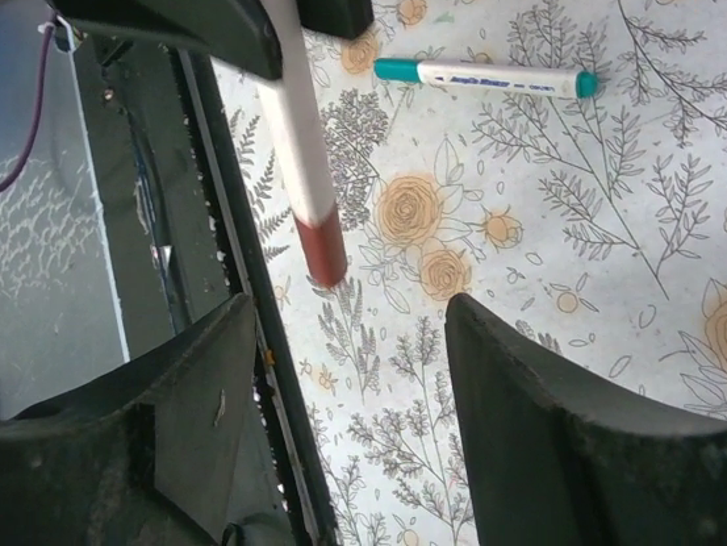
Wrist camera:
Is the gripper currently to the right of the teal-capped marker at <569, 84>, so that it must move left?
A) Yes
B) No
B

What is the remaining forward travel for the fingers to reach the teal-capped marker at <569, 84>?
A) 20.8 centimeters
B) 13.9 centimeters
B

